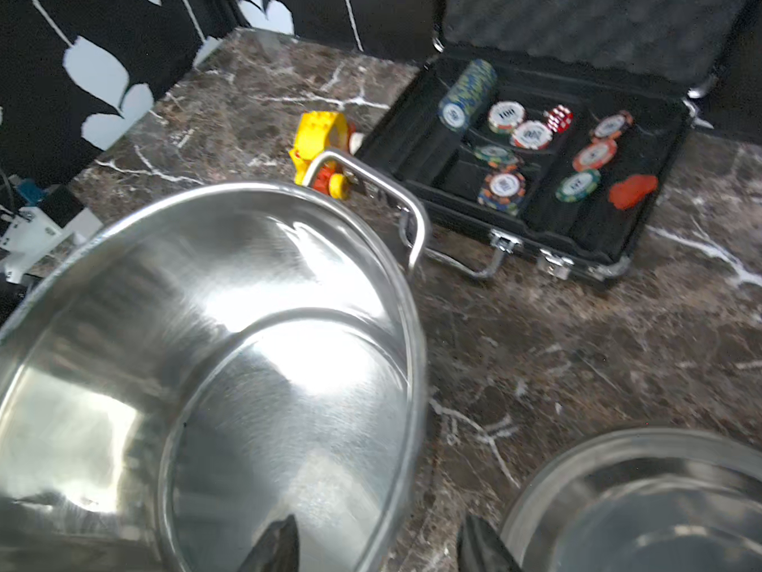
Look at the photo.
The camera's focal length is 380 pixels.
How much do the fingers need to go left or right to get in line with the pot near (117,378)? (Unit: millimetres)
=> left: 205
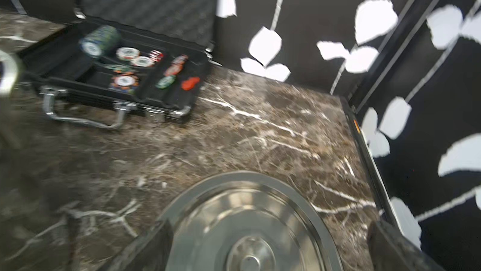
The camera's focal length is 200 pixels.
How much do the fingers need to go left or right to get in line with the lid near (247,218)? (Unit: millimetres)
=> left: 31
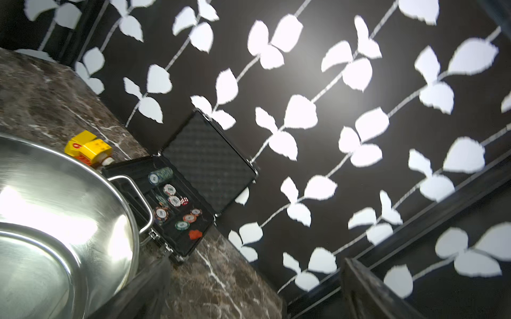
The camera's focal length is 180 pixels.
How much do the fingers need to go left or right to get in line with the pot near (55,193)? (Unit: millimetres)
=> left: 291
